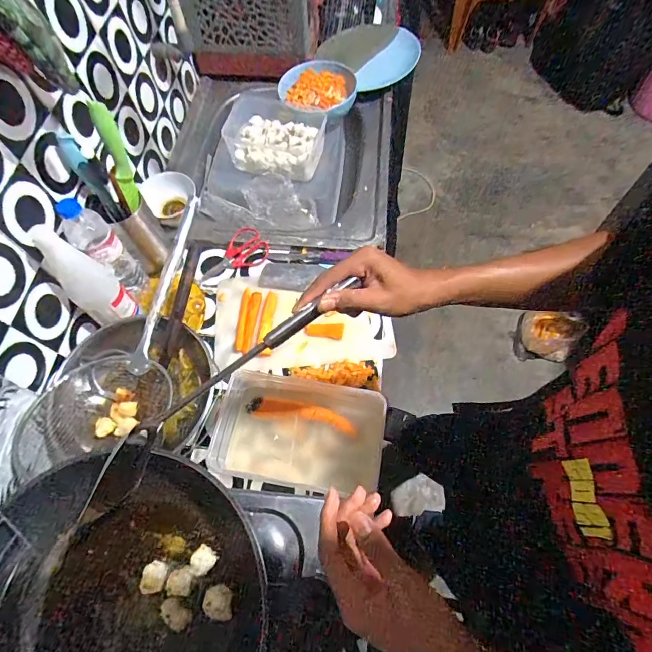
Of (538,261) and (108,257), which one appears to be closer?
(538,261)

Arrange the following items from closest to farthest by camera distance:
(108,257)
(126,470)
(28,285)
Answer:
(126,470) → (28,285) → (108,257)

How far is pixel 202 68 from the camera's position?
1.024 meters

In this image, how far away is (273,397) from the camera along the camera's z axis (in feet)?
2.149

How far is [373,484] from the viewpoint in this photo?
0.617 m

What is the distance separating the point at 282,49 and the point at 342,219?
52.7cm

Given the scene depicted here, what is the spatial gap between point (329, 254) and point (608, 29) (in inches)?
82.22

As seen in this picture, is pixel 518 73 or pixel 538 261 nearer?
pixel 538 261

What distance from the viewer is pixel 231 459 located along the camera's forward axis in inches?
24.52

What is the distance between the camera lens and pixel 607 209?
2.026m

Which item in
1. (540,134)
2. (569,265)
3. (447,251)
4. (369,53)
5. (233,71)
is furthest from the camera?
(540,134)

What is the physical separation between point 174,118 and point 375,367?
763 mm

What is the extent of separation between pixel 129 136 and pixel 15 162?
30.3 cm

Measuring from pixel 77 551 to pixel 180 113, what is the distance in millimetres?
939

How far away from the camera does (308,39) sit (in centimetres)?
103.5

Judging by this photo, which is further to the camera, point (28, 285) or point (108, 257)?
point (108, 257)

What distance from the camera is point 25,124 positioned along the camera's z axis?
0.540 m

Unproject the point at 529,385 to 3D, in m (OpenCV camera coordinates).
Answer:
(0.804, 0.233, 1.561)

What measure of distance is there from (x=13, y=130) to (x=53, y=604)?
575 mm

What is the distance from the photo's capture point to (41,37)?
1.343 feet

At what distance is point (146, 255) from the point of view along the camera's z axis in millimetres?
755

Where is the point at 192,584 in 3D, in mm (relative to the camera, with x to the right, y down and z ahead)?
(-143, 277, 424)

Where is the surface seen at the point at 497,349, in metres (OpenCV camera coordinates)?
(0.678, 0.094, 1.564)
